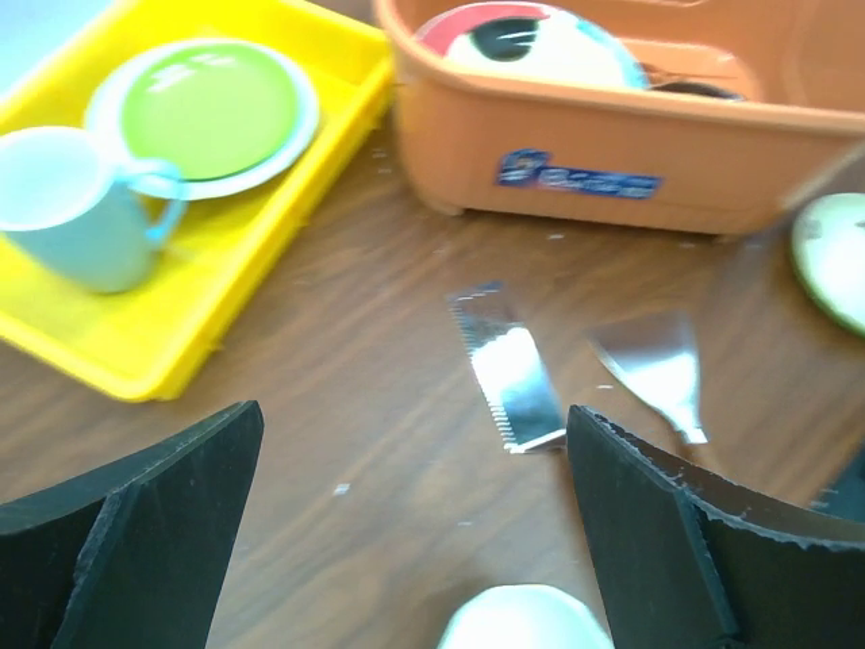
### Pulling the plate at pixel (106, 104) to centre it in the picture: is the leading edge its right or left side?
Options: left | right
right

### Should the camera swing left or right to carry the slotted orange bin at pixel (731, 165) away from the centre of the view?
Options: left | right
left

